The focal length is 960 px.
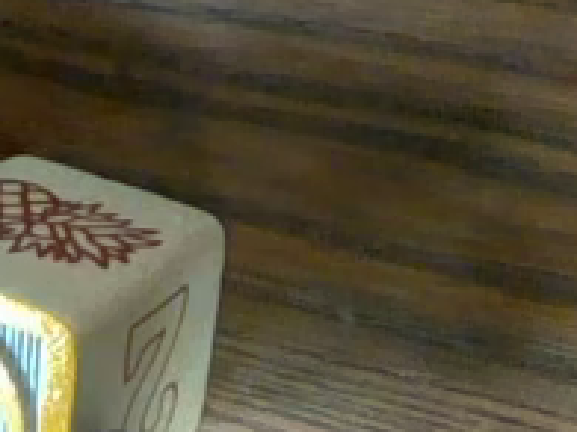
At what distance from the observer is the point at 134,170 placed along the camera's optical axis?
0.376 feet

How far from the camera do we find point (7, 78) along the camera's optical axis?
0.386 ft

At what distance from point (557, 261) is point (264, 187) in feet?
0.10

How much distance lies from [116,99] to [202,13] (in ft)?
0.05

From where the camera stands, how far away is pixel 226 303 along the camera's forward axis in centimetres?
11.5

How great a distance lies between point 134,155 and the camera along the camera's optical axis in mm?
114

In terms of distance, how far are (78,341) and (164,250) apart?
18 mm

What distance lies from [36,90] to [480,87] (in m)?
0.05

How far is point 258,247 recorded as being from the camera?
111 mm

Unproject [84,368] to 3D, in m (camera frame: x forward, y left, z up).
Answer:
(0.087, 0.019, -0.014)

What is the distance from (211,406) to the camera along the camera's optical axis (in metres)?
0.12

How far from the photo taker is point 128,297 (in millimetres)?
93

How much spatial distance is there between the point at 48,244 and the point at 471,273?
4.4 centimetres

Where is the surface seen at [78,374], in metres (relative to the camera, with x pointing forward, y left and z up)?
(0.086, 0.019, -0.014)

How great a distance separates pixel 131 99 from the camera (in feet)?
0.37

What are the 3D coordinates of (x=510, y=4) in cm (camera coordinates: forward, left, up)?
(9.2, -2.1, 2.0)

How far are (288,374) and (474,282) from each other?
0.03 meters

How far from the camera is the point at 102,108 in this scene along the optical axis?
114mm
